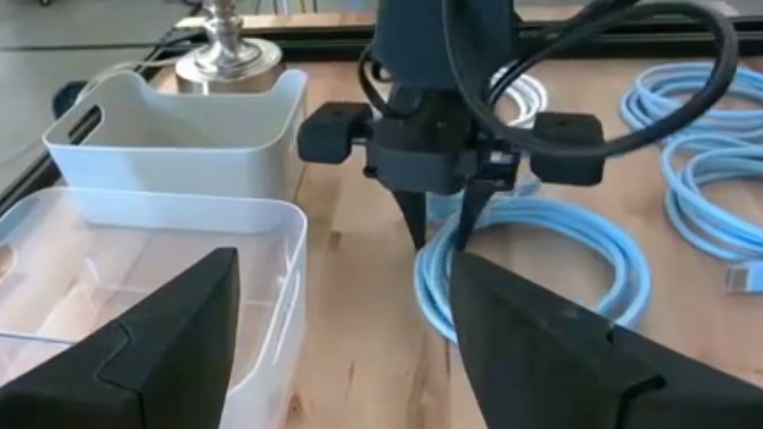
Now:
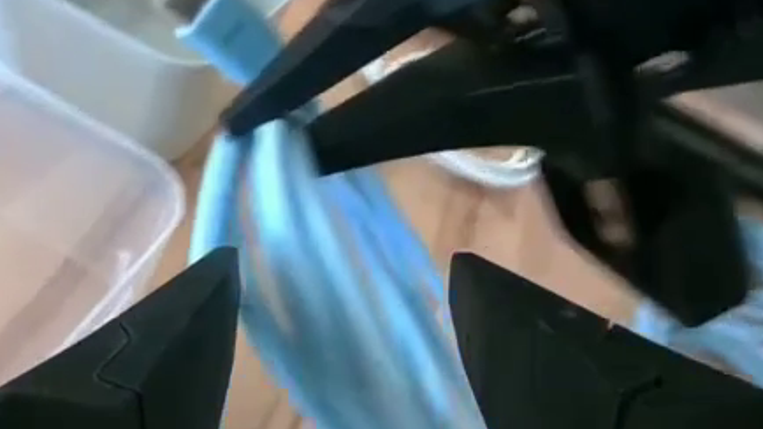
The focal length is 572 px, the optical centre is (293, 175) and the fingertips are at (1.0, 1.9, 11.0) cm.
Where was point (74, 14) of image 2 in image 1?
[184, 147]
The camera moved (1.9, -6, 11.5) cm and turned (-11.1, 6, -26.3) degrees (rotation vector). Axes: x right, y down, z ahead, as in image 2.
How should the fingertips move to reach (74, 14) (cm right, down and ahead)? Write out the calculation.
Same point in image 1: (184, 147)
Lens distortion: small
Corrected for the turn = (184, 147) rotated by (11.1, -6, 26.3) degrees = (169, -28)
Parallax in x = 169 - 74 = 95 px
Pixels from centre = 169 - 293 = -124 px
Depth = (focal length · move right - pixels from centre · move ahead) / parallax = (572 · 1.9 - (-124) · 11.5) / 95 = (1086.8 - (-1426)) / 95 = 2512.8 / 95 = 26.5 cm
Right of the camera = (x - centre x) · depth / focal length = (74 - 293) · 26.5 / 572 = -10.1 cm
Down from the camera = (y - centre y) · depth / focal length = (14 - 175) · 26.5 / 572 = -7.5 cm
From the fingertips = (right, down, depth) - fingertips = (-10.1, -7.5, 26.5) - (1.0, 1.9, 11.0) = (-11.1, -9.4, 15.5) cm
Is that point where the fingertips would close? no
